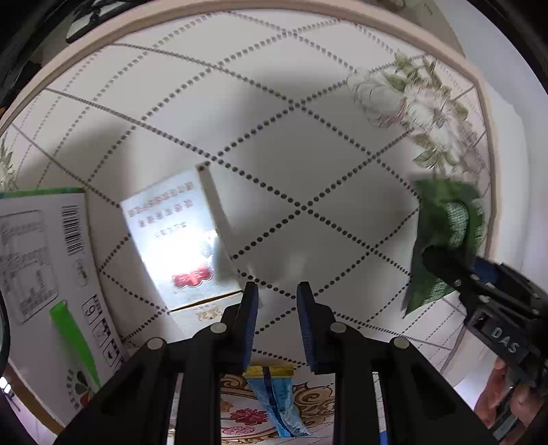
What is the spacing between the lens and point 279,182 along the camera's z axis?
0.11m

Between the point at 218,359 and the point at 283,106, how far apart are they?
0.12m

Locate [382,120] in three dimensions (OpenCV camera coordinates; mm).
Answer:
(67, -70, 104)

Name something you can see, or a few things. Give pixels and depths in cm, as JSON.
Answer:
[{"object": "red emblem", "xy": [192, 277], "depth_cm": 10.8}, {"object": "blue packet", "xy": [274, 401], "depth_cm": 13.0}]

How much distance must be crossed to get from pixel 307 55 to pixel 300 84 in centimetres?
2.4

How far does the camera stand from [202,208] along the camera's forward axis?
0.10 metres

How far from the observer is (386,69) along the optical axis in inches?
3.81

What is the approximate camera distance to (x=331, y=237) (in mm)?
116

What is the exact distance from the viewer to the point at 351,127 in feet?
0.34

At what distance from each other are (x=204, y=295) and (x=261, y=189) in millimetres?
67

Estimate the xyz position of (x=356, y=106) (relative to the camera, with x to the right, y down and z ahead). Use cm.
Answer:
(4.9, -7.5, 10.1)

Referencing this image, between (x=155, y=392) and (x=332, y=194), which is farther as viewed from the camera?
(x=332, y=194)

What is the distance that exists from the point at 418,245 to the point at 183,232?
0.499 feet

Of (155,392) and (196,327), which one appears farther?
(196,327)

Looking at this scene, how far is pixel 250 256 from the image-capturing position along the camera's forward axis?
4.41 inches

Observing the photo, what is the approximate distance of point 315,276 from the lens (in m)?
0.12

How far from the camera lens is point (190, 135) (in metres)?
0.10

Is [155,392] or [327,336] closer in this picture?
[155,392]
